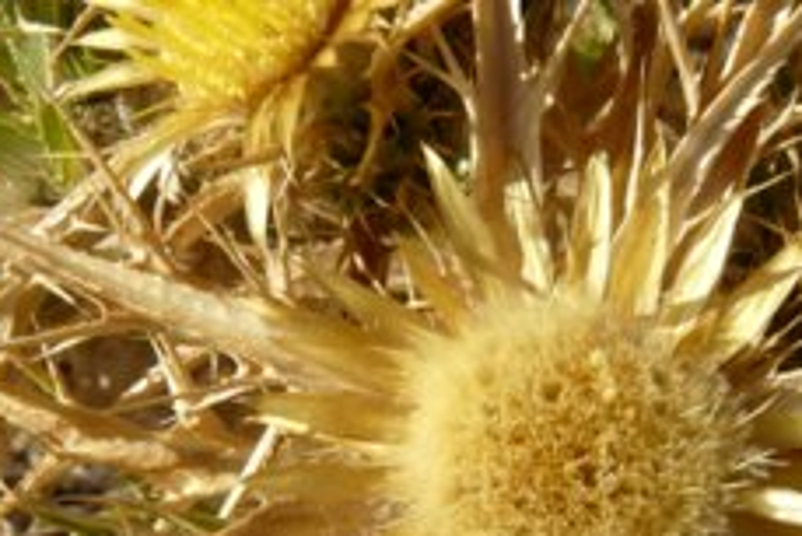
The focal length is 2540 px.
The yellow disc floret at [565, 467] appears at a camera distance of 5.6 in.
